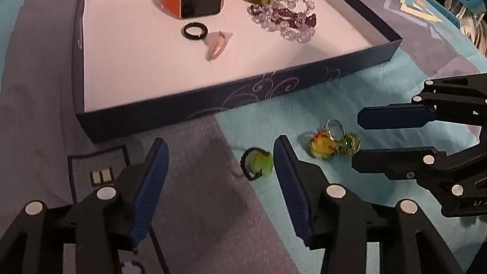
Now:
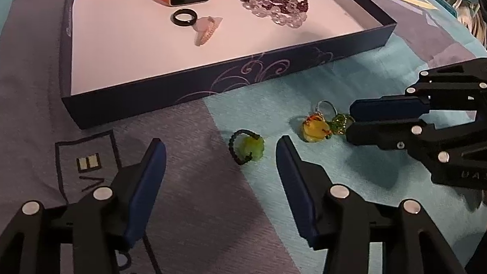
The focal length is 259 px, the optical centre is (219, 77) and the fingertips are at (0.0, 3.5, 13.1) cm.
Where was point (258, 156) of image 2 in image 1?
[267, 172]
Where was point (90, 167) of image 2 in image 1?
[103, 181]
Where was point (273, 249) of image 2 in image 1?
[280, 261]
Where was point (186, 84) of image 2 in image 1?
[198, 101]
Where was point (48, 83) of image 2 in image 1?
[59, 95]
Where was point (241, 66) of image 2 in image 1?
[253, 84]
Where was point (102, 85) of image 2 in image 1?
[117, 102]
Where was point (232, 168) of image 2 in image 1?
[243, 184]
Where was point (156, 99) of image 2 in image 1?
[168, 115]
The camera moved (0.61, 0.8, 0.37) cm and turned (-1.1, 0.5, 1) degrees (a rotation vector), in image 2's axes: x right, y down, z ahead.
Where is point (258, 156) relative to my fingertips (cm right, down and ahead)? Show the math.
In image 1: (267, 172)
Lens distortion: small
Corrected for the turn = (267, 172) rotated by (1.1, -0.5, -1) degrees = (266, 165)
Disparity in y = 165 − 156 = 9 px, too small to triangulate
Depth by eye ≈ 14.3 cm
Right of the camera ≈ 2.2 cm
Down from the camera ≈ 4.6 cm
Offset = (right, down, depth) − fingertips = (2.2, 4.6, 14.3) − (0.0, 3.5, 13.1) = (2.2, 1.1, 1.2) cm
Between the fingers? maybe
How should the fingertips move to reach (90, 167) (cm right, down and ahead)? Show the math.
In image 1: (103, 181)
Lens distortion: too large to triangulate
Depth by eye ≈ 12.9 cm
Right of the camera ≈ -7.5 cm
Down from the camera ≈ 5.2 cm
Offset = (right, down, depth) − fingertips = (-7.5, 5.2, 12.9) − (0.0, 3.5, 13.1) = (-7.5, 1.7, -0.2) cm
Between the fingers? no
